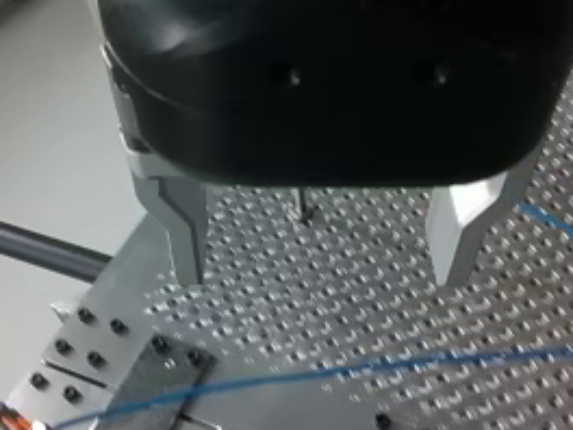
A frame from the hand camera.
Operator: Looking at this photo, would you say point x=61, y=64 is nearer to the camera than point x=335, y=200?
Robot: no
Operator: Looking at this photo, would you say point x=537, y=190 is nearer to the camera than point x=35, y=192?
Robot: yes
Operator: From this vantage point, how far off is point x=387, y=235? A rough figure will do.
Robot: 538 mm
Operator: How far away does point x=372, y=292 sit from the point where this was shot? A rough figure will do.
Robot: 505 mm
